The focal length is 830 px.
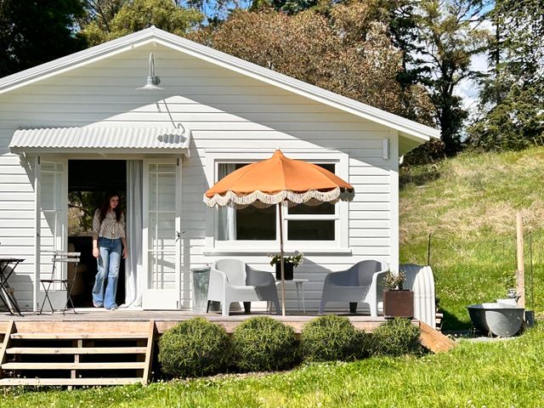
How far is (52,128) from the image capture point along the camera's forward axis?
11594 millimetres

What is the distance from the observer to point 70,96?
11.8 metres

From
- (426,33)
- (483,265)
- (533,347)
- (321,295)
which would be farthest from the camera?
(426,33)

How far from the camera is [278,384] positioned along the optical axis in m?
8.47

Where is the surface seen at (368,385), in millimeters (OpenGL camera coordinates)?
(924, -1738, -7992)

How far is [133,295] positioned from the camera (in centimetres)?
1188

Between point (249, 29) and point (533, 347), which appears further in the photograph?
point (249, 29)

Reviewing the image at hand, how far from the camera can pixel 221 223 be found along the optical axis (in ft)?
38.8

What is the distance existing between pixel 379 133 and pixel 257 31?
16.9m

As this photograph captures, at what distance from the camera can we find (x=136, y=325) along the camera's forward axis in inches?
391

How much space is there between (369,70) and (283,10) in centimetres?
781

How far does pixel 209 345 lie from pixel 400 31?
2735 centimetres

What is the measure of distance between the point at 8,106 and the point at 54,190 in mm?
1363

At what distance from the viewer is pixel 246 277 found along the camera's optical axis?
11461 mm

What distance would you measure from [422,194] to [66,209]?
17.3 metres

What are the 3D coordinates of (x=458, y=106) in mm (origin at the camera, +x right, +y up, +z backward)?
(8029, 4188, -35906)

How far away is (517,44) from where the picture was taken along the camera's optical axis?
3209 centimetres

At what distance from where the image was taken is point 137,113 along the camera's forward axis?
38.7 ft

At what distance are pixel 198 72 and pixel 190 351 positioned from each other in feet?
14.2

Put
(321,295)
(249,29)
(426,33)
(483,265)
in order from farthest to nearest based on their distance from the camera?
(426,33) > (249,29) > (483,265) > (321,295)

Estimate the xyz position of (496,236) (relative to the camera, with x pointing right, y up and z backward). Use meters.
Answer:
(5.82, -0.85, -21.59)

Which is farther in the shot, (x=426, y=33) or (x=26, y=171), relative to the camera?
(x=426, y=33)
